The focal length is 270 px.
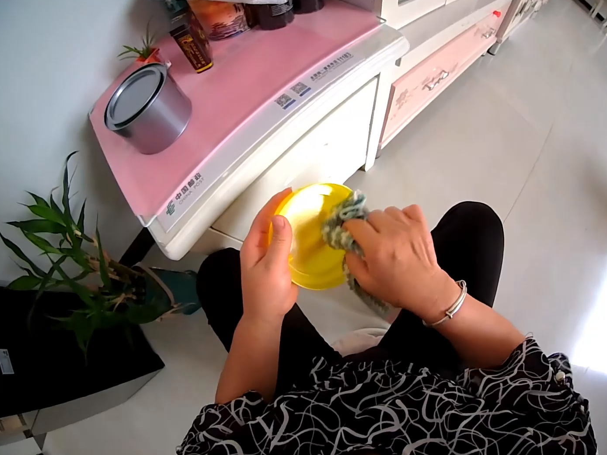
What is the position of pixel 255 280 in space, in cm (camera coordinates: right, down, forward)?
(-4.4, 4.9, 24.4)

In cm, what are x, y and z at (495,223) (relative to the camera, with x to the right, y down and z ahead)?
(27.7, -0.8, 31.8)

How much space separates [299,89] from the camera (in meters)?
0.29

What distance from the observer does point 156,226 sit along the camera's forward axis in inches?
10.93

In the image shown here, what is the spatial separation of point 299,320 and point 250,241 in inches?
9.06

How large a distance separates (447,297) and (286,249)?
0.16 metres

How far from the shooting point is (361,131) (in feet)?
1.68

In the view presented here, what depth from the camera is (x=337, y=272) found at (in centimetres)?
30.6

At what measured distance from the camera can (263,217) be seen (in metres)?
0.26

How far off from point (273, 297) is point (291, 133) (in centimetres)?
19.2

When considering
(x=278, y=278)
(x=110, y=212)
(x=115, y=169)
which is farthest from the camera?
(x=110, y=212)

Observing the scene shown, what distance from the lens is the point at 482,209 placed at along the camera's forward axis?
330mm

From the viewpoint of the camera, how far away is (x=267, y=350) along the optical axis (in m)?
0.27

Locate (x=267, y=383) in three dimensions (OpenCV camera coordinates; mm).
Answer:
(-46, 190, 287)

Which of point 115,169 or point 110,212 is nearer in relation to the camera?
point 115,169

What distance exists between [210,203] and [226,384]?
221mm

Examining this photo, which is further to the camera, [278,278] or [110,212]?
[110,212]

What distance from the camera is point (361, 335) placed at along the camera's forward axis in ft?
1.72

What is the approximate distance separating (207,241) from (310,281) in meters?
0.18

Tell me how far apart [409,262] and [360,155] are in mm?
458

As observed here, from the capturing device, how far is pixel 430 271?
0.23 metres

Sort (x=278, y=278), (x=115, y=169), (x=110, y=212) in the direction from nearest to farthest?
(x=278, y=278), (x=115, y=169), (x=110, y=212)
